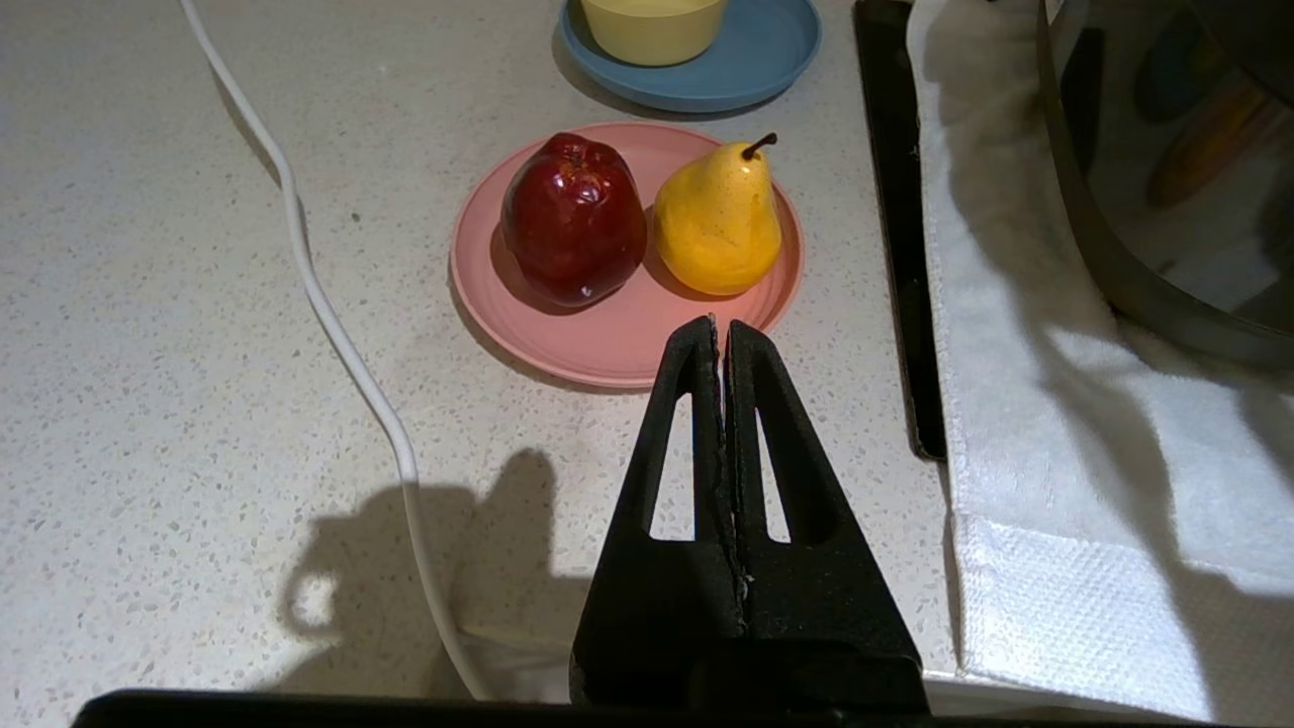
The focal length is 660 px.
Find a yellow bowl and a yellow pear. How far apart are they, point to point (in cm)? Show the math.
Yellow bowl: at (653, 31), depth ~ 46.5 cm
Yellow pear: at (716, 213), depth ~ 33.2 cm
Gap across the image ~ 16.5 cm
Depth gap = 46.5 - 33.2 = 13.3 cm
Total distance = sqrt(gap across the image**2 + depth gap**2) = sqrt(16.5**2 + 13.3**2) = 21.2 cm
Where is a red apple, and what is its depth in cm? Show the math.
Position in the image: (572, 208)
Edge pixels: (536, 153), (615, 289)
Span in pixels = sqrt((615 - 536)**2 + (289 - 153)**2) = 157 px
Actual span ~ 7.8 cm
Depth = focal length * actual span / span in pixels = 660 * 7.8 / 157 = 32.8 cm
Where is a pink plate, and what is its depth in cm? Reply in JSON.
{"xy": [594, 345], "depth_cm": 36.2}
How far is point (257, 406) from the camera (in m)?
0.338
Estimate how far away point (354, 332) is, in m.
0.365
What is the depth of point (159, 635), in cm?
28.0
